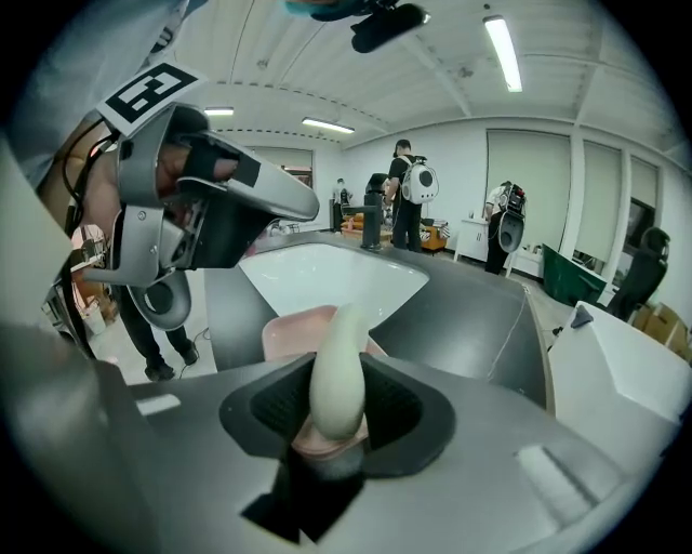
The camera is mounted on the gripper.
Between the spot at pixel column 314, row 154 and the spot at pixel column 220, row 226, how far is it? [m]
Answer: 5.25 m
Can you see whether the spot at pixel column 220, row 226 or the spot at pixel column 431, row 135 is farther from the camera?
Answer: the spot at pixel column 431, row 135
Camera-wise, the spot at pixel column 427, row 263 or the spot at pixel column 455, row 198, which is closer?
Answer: the spot at pixel column 427, row 263
